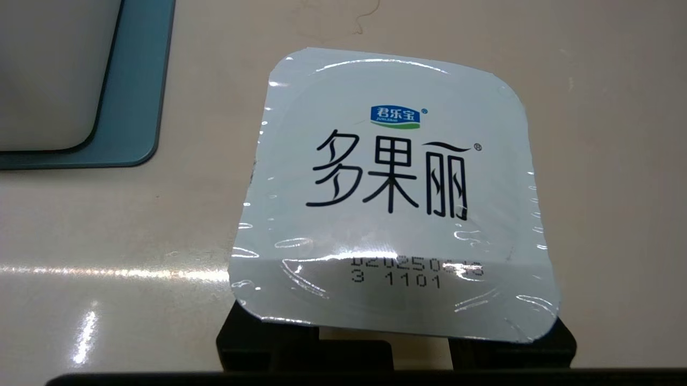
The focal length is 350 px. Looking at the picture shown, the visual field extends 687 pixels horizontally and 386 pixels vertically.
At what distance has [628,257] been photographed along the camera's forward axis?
0.157 metres

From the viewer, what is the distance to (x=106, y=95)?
6.16 inches

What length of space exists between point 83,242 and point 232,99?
8.6cm

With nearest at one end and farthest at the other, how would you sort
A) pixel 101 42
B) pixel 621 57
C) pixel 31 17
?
pixel 31 17, pixel 101 42, pixel 621 57

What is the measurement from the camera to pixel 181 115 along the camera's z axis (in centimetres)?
16.1

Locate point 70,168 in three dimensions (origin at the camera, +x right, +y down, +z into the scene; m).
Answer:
(-0.115, -0.011, 0.145)

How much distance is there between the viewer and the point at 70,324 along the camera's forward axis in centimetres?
12.5

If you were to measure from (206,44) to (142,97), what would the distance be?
0.043 m

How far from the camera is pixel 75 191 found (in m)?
0.142

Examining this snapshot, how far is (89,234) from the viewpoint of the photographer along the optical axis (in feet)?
0.450

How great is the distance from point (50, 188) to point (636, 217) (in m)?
0.261

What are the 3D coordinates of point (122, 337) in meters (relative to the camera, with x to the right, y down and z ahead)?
(-0.080, 0.052, 0.125)

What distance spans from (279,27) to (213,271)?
0.429 feet

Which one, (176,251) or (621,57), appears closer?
(176,251)

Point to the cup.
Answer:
(392, 188)

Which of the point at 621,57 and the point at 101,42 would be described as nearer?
the point at 101,42

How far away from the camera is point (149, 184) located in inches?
5.80

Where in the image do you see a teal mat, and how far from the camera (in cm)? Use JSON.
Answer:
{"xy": [134, 106], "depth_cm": 15.7}

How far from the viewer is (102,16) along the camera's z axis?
0.157 metres
